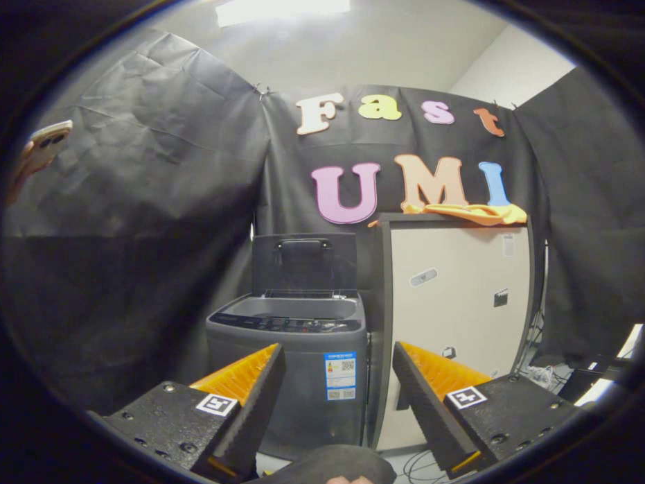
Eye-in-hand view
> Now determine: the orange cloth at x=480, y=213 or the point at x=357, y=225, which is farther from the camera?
It's the point at x=357, y=225.
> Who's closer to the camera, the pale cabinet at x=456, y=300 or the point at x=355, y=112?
That's the pale cabinet at x=456, y=300.
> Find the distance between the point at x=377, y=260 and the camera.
Around 44.4 cm.
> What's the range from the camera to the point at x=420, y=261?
It's roughly 38.3 cm from the lens.
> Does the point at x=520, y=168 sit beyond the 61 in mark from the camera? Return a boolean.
False
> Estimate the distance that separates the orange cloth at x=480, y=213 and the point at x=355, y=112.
About 95.0 cm, straight-line.
